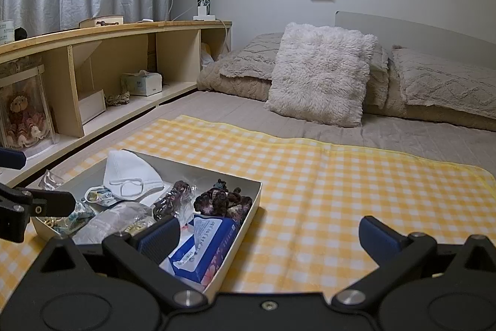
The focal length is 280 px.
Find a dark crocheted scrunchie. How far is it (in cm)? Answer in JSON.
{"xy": [223, 200], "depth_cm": 41.2}
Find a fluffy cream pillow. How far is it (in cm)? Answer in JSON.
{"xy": [322, 73], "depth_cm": 91.6}
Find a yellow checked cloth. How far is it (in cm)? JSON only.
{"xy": [359, 189], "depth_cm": 56.0}
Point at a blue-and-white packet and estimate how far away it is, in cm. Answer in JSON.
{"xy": [206, 249], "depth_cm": 29.6}
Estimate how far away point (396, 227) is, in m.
0.440
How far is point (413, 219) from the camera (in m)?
0.458
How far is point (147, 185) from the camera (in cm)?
48.4
